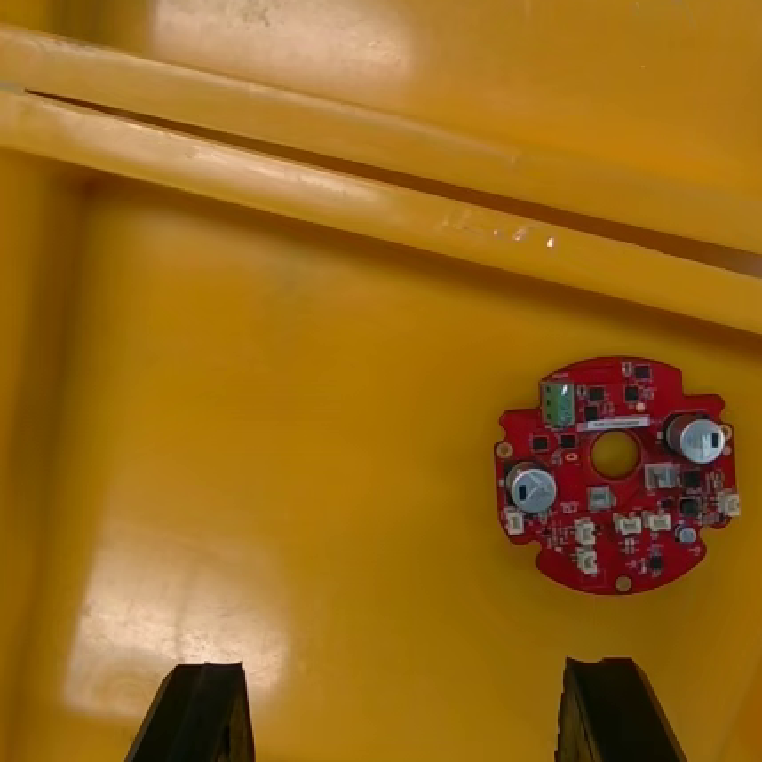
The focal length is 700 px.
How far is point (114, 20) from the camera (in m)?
0.24
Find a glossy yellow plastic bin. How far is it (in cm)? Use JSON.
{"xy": [267, 302], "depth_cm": 26.0}
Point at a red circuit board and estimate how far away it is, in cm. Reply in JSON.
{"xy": [656, 523], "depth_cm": 26.4}
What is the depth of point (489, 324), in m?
0.26
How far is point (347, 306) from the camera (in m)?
0.26
